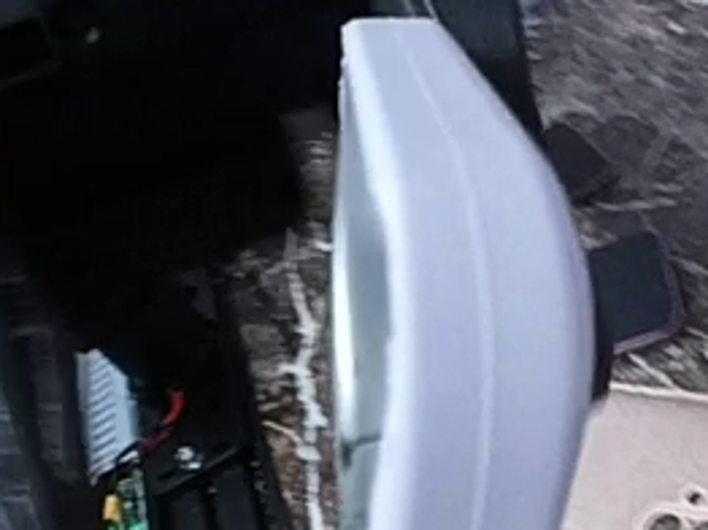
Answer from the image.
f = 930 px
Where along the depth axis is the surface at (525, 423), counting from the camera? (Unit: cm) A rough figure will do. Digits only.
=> 5
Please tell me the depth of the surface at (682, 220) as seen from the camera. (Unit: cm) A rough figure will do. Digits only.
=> 46
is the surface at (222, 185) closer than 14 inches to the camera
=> Yes.
